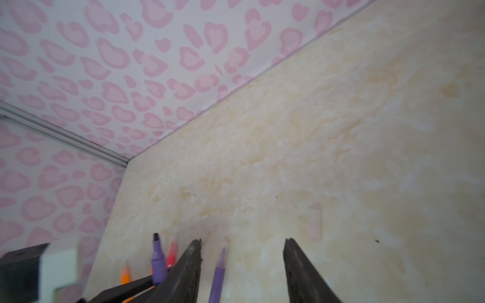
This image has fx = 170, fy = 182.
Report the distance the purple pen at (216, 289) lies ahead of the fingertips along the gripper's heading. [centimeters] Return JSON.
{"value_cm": 8.2}

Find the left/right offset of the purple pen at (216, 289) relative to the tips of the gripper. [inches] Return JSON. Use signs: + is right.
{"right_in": -1.4}

